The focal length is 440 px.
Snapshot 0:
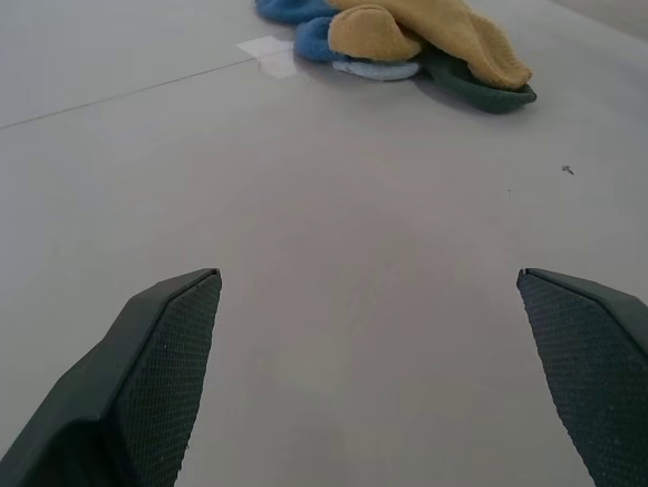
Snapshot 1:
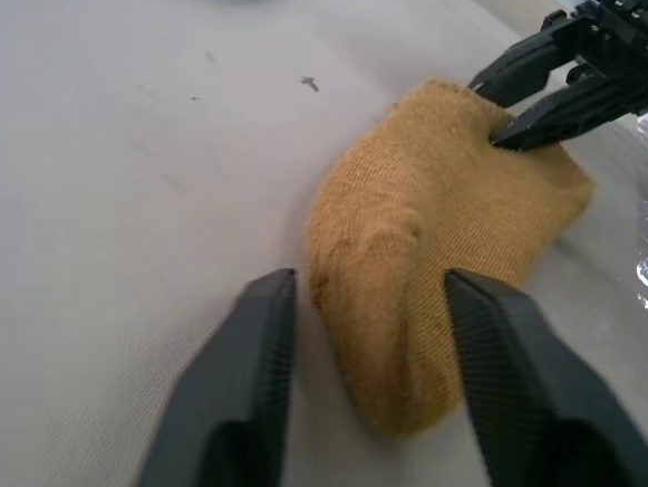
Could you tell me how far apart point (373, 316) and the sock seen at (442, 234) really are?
5.9 cm.
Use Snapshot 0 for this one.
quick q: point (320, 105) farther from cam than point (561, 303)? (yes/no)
Yes.
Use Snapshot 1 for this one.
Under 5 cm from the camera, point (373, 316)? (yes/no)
No.
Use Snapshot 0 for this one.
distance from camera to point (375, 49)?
29.4 cm.
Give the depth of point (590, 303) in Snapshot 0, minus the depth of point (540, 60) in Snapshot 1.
-13.3 cm.
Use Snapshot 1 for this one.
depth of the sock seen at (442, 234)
15.0 cm.
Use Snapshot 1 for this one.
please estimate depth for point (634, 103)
18.7 cm.
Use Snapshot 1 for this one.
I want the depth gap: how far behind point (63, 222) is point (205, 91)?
4.6 cm.
